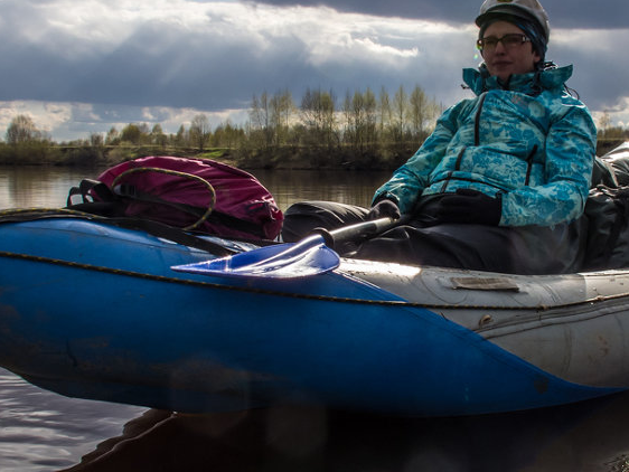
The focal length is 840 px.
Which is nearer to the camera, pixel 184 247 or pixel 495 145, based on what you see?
pixel 184 247

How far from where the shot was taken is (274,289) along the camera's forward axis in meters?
3.14

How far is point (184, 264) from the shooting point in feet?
10.1

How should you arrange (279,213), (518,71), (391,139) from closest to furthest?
(279,213), (518,71), (391,139)

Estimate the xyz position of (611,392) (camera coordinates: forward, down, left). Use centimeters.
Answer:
(416, 80, -153)

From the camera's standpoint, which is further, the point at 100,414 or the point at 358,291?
the point at 100,414

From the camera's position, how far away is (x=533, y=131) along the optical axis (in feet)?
14.2

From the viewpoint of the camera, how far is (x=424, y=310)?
343cm

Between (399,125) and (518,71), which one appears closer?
(518,71)

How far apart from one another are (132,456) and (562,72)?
9.45 feet

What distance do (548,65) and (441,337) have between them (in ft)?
6.10

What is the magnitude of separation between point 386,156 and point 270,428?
150 ft

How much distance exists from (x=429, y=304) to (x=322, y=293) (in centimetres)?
50

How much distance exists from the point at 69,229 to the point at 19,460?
106cm

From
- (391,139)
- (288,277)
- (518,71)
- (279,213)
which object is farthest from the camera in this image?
(391,139)

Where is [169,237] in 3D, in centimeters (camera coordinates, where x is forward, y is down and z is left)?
(325, 1, 54)

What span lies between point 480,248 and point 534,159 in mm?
644

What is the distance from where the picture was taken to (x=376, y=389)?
3402 millimetres

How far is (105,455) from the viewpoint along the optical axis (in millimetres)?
3547

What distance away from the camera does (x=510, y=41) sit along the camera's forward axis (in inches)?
172

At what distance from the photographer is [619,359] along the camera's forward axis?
13.3 ft

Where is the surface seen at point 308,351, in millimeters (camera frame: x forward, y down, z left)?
(3212, 442, 21)

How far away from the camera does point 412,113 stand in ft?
175
